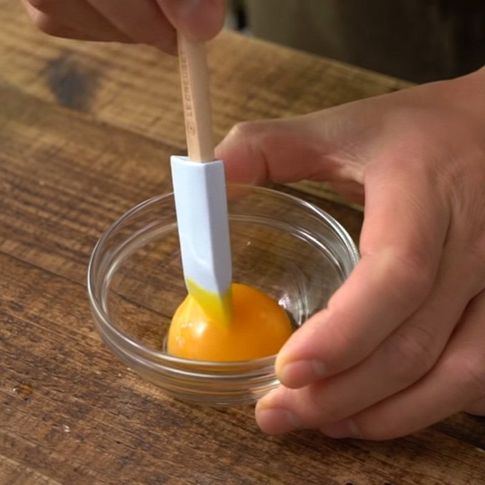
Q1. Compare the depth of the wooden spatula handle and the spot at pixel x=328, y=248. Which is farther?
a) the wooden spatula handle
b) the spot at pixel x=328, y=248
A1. b

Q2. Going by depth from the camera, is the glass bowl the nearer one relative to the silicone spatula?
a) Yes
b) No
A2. b

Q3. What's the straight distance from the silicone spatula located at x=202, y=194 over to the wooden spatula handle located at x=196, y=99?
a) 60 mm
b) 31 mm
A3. b

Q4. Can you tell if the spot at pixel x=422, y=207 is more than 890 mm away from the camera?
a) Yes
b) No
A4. b

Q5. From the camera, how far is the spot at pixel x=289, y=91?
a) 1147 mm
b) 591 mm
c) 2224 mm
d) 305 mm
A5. b

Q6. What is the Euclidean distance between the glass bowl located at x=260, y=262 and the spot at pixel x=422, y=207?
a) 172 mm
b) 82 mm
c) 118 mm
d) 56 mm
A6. b

